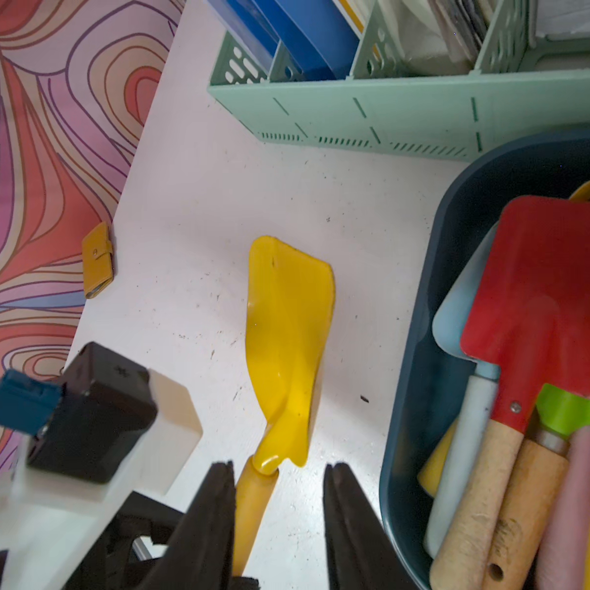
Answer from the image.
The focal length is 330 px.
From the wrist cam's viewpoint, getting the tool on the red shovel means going up.
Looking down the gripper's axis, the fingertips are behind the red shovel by 10.1cm.
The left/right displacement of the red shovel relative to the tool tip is 14.8cm right.
